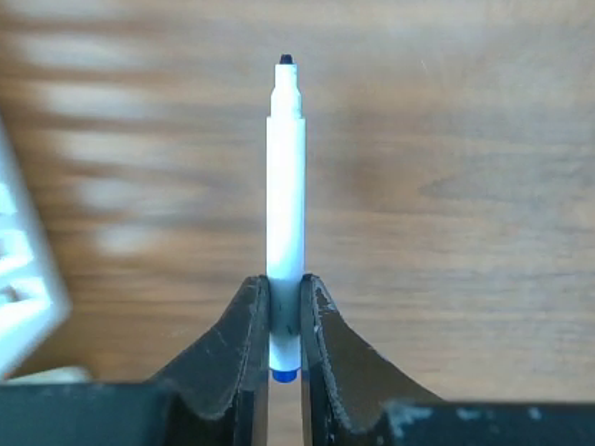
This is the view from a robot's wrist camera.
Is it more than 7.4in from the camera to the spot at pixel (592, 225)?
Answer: Yes
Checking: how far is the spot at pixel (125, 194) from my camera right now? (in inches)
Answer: 10.6in
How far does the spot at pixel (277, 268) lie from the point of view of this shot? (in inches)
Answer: 5.5in
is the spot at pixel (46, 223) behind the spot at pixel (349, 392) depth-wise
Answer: Yes
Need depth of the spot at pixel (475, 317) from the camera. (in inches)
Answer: 10.0in
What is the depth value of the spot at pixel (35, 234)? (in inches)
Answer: 10.9in
